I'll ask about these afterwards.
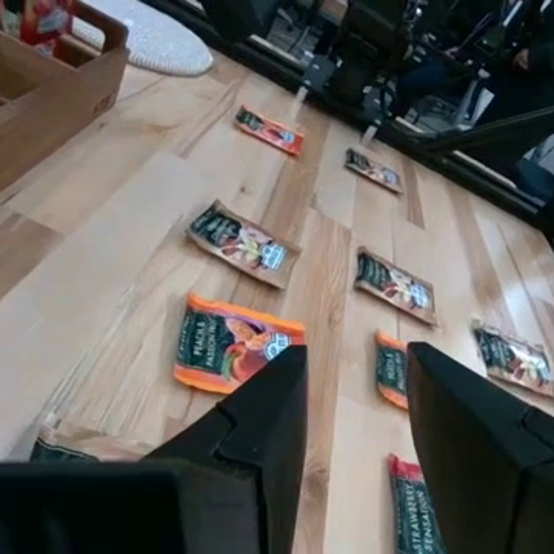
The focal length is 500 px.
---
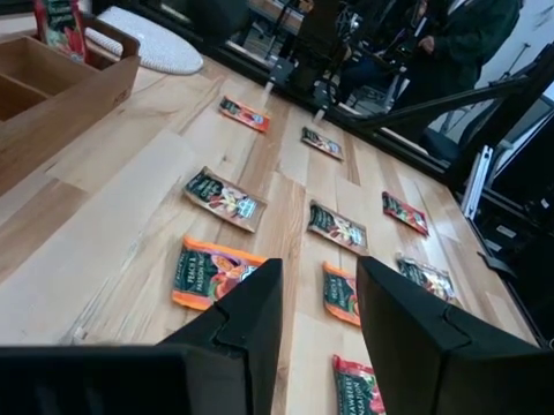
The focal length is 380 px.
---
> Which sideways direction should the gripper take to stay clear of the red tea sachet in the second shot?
Right.
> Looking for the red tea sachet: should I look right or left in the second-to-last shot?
Right.
